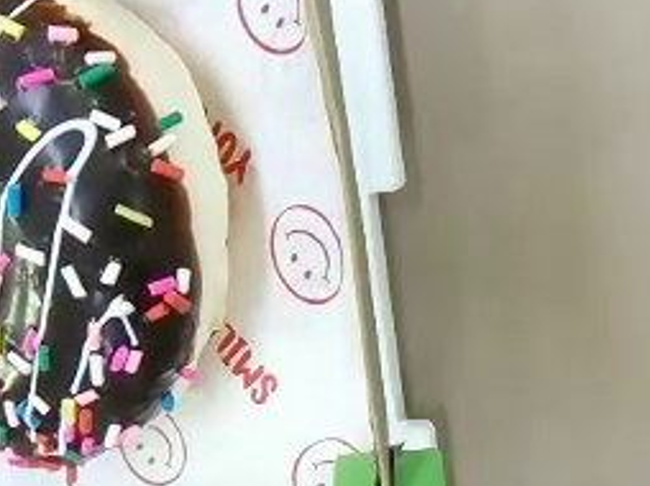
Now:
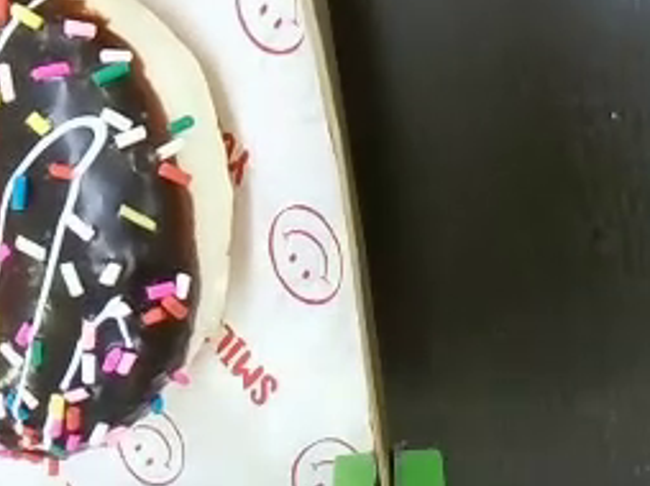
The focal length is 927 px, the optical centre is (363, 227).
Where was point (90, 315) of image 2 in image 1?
moved
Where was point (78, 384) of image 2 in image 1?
moved
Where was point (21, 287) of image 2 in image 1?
moved
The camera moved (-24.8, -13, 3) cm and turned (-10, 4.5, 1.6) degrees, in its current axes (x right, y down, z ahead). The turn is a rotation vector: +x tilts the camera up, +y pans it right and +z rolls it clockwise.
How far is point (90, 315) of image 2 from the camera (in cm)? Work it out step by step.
In image 1: it moved, so can't triangulate
Depth by eye ≈ 14.1 cm
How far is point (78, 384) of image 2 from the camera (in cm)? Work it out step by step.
In image 1: it moved, so can't triangulate
Depth by eye ≈ 14.5 cm
